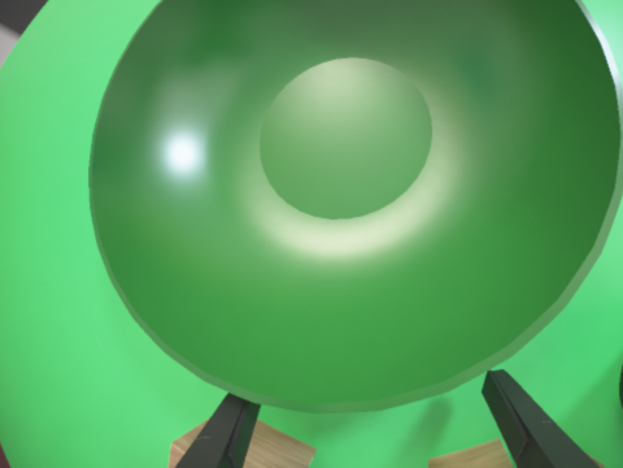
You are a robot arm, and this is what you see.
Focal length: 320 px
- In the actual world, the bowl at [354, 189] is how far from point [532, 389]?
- 11.6 cm
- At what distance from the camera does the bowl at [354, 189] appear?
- 13.1 cm
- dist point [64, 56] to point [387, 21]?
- 37.0 cm
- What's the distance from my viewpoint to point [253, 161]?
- 14.7 cm
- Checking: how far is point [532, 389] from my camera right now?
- 10.2 cm
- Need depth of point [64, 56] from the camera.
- 26.0 cm
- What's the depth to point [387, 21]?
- 12.7 cm
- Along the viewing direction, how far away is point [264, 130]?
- 14.8 cm
